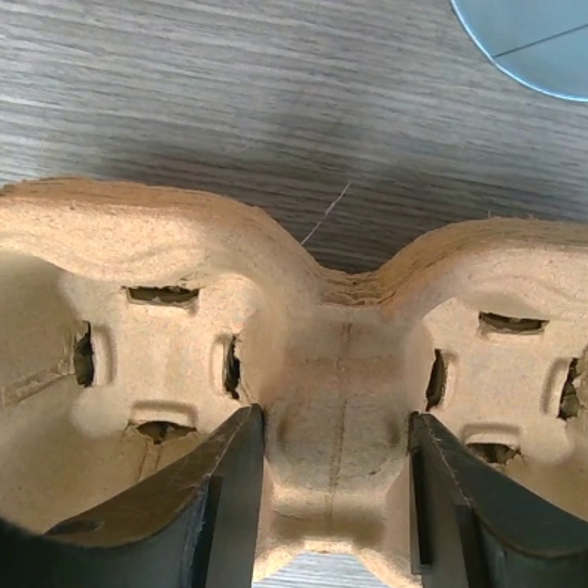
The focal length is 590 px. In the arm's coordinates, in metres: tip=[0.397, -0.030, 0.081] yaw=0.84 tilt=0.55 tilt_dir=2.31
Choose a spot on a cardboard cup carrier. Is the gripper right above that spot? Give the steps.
Cardboard cup carrier: pixel (340, 380)
Going straight down, the gripper lands at: (338, 426)
Gap right in the image ≈ 0.001 m
Gap up in the image ≈ 0.016 m
Image right, in the arm's axes = (cos(yaw), sin(yaw)) = (cos(0.84), sin(0.84)) = (0.667, 0.745)
Image up, in the arm's axes = (-sin(yaw), cos(yaw)) = (-0.745, 0.667)
Move = gap right · image right + gap up · image up = 0.001 · (0.667, 0.745) + 0.016 · (-0.745, 0.667) = (-0.011, 0.011) m
Target = tip + move = (0.397, -0.030) + (-0.011, 0.011) = (0.386, -0.019) m
Distance to move = √((-0.011)² + 0.011²) = 0.016 m
Lined up (within 0.02 m)? 0.016 < 0.02, so yes
